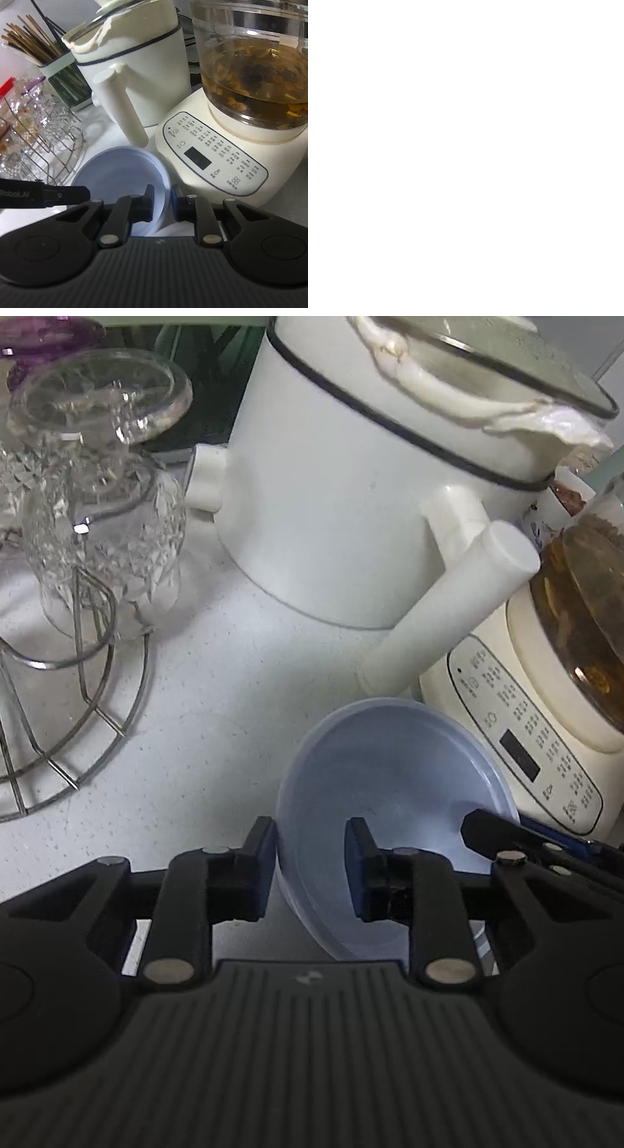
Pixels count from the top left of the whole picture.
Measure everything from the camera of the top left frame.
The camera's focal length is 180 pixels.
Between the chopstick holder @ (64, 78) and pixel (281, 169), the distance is 41 cm.
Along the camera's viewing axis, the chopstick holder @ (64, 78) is 32 cm out.
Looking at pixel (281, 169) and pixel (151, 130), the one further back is pixel (151, 130).
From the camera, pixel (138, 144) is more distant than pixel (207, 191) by 7 cm.
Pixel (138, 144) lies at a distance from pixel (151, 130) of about 5 cm.
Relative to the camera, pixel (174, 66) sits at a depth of 21 cm.
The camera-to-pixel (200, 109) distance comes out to 22 cm.
